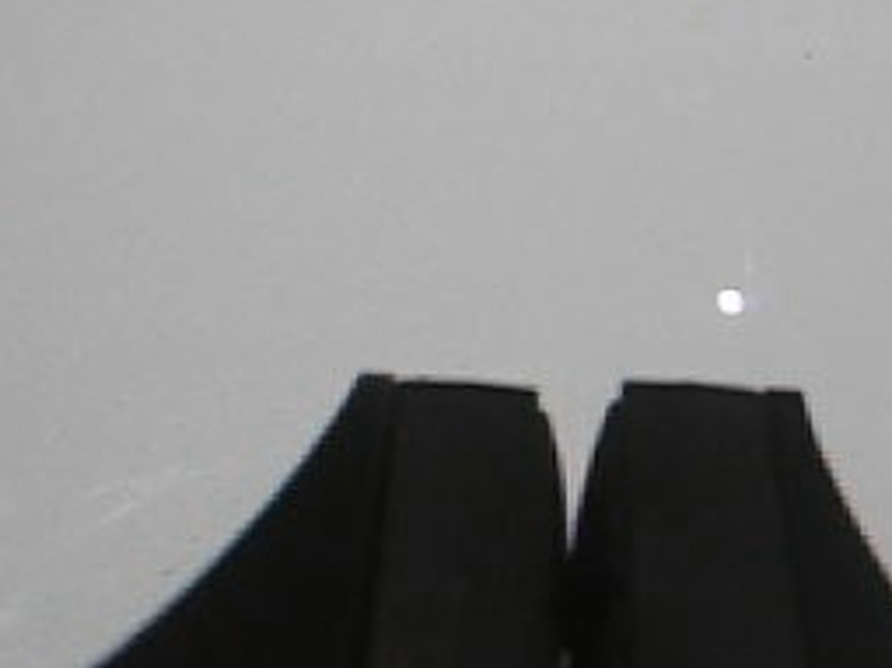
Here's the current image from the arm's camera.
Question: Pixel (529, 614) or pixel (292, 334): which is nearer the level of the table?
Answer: pixel (292, 334)

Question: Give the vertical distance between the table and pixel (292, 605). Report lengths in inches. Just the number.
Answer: 10.0

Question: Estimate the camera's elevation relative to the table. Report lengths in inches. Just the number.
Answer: 12.5

